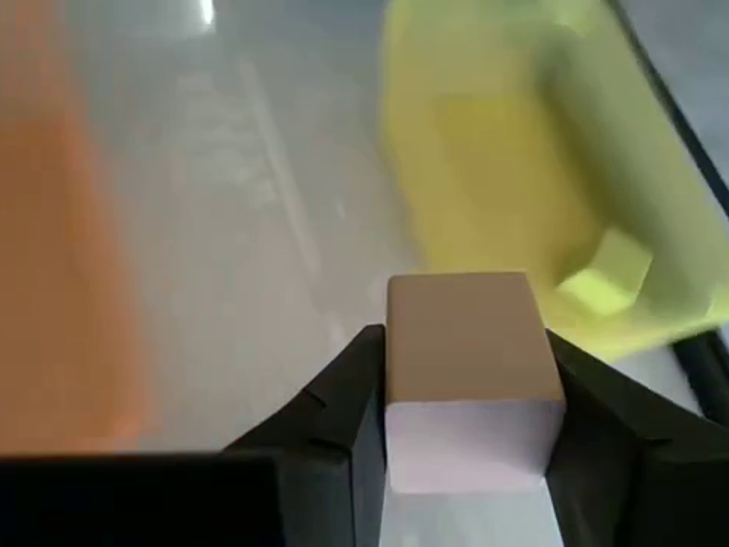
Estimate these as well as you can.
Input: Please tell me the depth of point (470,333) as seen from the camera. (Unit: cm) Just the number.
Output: 8.9
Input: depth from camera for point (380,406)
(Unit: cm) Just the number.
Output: 8.2
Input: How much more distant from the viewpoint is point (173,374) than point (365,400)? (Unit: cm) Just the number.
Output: 14.0
